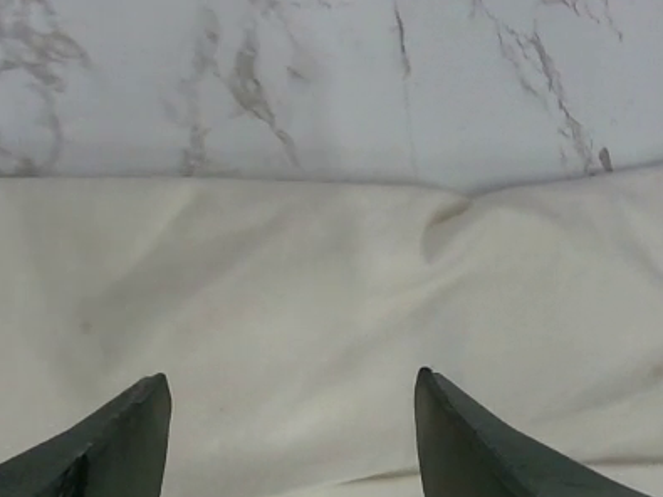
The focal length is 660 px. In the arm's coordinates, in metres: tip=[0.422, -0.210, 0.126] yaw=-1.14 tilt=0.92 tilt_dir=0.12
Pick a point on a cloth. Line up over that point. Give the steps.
Cloth: at (338, 274)
Where the gripper would land: (183, 354)
Offset right in the picture: about 0.065 m
Offset up in the picture: about 0.031 m
Picture right, in the arm's axes = (cos(yaw), sin(yaw)) = (cos(-1.14), sin(-1.14)) = (0.418, -0.909)
Picture up, in the arm's axes = (-sin(yaw), cos(yaw)) = (0.909, 0.418)
Move = offset right * picture right + offset up * picture up = 0.065 * (0.418, -0.909) + 0.031 * (0.909, 0.418) = (0.055, -0.046) m
New position = tip + move = (0.422, -0.210) + (0.055, -0.046) = (0.477, -0.256) m
Distance to move = sqrt(0.055^2 + (-0.046)^2) = 0.072 m
Already lined up (within 0.02 m)? 0.072 >= 0.02, so no
